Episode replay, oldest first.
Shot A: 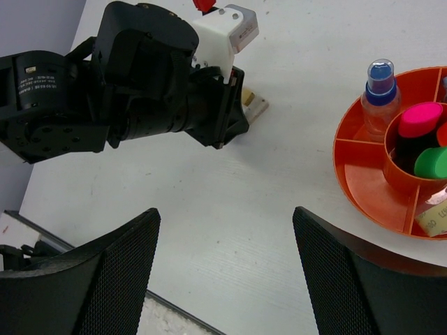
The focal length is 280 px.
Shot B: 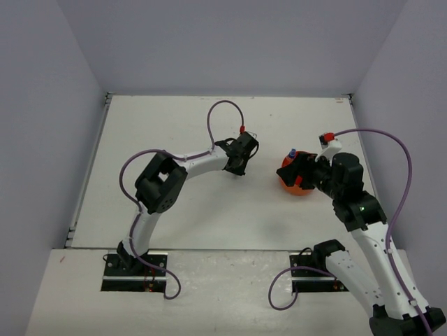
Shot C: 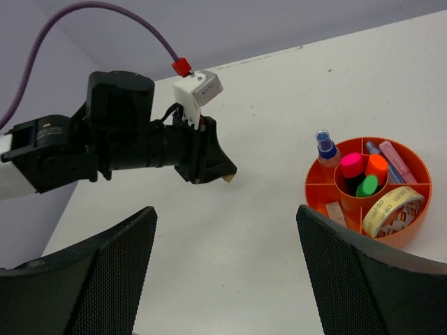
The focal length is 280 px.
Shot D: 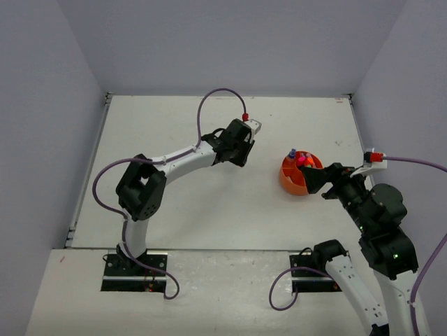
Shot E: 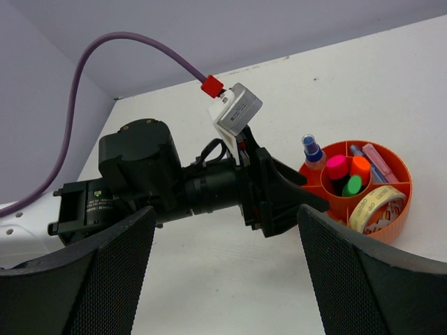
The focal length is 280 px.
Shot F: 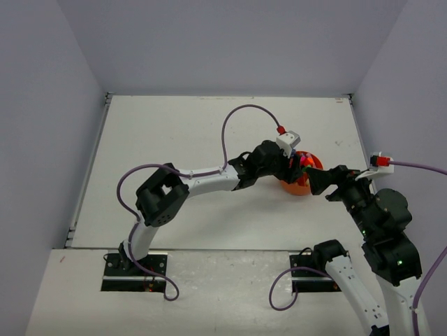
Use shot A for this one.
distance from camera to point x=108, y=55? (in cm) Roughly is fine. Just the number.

20

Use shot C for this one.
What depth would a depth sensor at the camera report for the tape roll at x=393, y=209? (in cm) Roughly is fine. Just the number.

29

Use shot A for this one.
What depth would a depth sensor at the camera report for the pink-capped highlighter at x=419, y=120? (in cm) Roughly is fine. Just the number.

20

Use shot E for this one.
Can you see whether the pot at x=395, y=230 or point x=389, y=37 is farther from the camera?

point x=389, y=37

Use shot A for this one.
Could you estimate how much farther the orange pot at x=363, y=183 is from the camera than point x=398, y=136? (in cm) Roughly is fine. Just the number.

7

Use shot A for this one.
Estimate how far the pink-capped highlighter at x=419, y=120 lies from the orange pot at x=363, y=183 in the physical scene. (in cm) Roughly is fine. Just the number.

12

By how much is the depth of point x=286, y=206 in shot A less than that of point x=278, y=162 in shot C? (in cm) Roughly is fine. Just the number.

17

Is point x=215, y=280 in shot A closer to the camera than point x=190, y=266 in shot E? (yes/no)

Yes.

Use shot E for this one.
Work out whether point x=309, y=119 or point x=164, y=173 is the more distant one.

point x=309, y=119

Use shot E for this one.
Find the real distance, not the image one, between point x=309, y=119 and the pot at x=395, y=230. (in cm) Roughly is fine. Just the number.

30

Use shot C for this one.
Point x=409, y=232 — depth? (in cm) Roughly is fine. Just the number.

32

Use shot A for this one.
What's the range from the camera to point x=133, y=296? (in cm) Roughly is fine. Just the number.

11

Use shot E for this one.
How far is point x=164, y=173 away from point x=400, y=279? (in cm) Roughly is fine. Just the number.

21

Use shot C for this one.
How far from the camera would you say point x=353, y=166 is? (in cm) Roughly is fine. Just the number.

34

